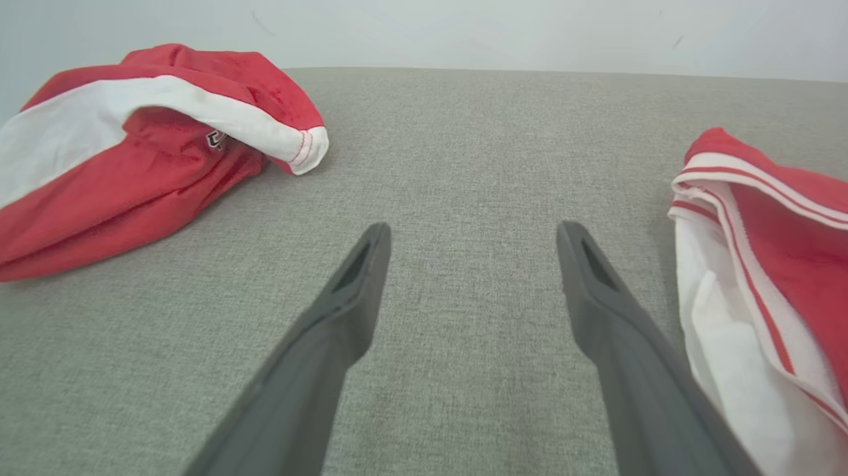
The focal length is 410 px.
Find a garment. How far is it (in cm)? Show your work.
Location: (141, 134)
Edges: (86, 67), (150, 241)
Size in pixels = sqrt((150 - 86)^2 + (241 - 67)^2) = 185 px
Actual size: about 10.2 cm
Depth = focal length * actual size / size in pixels = 410 * 10.2 / 185 = 22.6 cm
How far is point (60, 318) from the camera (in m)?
0.20
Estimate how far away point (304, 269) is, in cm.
21.5
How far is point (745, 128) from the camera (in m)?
0.31
